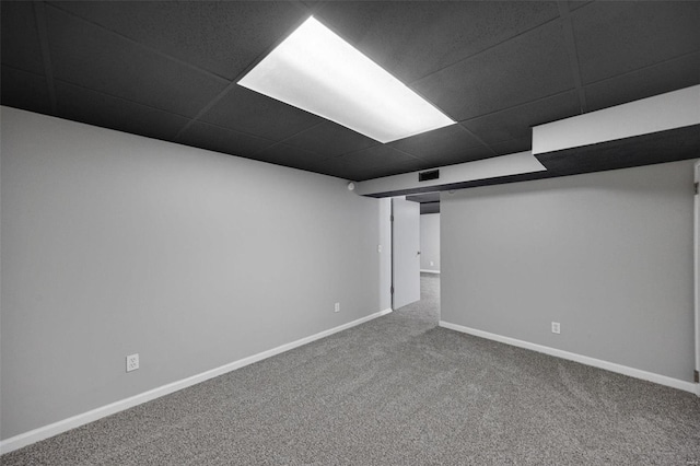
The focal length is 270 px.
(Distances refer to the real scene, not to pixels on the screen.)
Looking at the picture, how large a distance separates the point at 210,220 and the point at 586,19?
9.87 feet

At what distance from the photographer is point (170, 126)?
218cm

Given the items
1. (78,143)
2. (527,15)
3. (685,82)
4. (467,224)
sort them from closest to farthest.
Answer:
(527,15)
(685,82)
(78,143)
(467,224)

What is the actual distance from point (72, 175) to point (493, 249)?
4.40m

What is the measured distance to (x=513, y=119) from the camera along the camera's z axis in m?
2.12

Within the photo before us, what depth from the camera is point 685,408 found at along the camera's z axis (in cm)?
216

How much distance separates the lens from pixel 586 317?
9.70ft

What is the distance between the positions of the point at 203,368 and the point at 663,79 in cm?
408

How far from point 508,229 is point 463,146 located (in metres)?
1.47

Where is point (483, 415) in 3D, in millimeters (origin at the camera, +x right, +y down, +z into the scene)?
(1043, 1417, 2111)

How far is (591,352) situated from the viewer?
2920 mm

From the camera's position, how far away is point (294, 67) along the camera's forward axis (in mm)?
1535

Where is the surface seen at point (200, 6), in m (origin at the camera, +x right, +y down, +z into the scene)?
(-0.59, -0.89, 1.07)

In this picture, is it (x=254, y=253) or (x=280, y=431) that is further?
(x=254, y=253)

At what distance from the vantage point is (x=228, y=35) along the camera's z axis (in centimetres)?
122

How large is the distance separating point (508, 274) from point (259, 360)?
10.7 feet

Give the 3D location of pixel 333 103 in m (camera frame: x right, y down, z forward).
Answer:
(-0.12, -0.94, 1.96)

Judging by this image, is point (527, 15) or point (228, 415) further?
point (228, 415)

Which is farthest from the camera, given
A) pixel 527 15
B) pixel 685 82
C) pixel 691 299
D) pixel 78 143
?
pixel 691 299

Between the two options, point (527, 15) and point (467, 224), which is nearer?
point (527, 15)

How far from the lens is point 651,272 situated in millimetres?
2604

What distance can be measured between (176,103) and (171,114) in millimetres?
207

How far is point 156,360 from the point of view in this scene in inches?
94.4
